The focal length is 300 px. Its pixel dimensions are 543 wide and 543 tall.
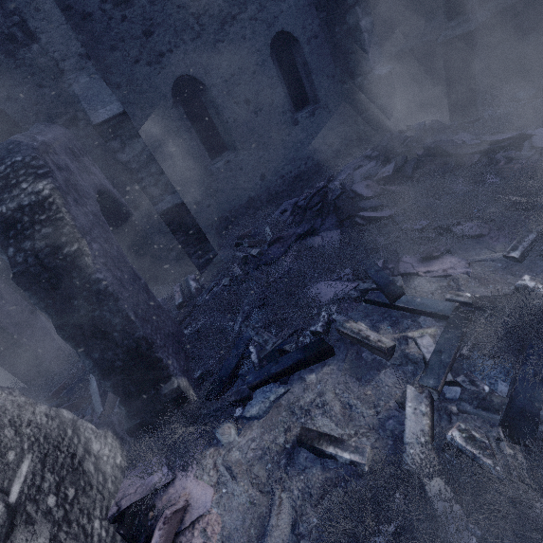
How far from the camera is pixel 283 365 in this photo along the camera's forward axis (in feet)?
13.3

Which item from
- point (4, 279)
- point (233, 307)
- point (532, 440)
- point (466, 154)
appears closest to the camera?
point (532, 440)

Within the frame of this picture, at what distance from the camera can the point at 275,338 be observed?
181 inches

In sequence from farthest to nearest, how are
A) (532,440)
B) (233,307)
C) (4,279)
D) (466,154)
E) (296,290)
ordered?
1. (4,279)
2. (466,154)
3. (233,307)
4. (296,290)
5. (532,440)

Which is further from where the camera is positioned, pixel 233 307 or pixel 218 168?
pixel 218 168

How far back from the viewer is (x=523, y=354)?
2.77 m

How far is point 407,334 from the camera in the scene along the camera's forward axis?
3672mm

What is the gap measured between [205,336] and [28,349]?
4.04m

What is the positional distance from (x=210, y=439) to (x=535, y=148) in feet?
25.0

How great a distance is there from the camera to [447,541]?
2.01 meters

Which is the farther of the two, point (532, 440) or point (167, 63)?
point (167, 63)

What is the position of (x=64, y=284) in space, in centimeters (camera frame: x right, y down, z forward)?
(-245, 16, 368)

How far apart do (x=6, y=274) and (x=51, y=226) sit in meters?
4.76

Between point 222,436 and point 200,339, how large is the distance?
177cm

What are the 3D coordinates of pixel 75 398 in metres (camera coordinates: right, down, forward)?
(-3.56, 2.32, 5.58)

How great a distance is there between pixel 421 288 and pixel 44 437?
15.6 ft

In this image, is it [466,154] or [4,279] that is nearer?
[466,154]

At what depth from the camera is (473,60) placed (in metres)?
6.93

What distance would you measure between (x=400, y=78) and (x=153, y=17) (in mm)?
7155

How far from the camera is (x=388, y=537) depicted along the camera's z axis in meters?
2.13

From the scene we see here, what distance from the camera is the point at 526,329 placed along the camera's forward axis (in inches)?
116

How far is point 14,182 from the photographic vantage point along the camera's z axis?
3842 millimetres

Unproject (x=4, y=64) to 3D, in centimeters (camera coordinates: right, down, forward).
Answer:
(-506, -391, 601)
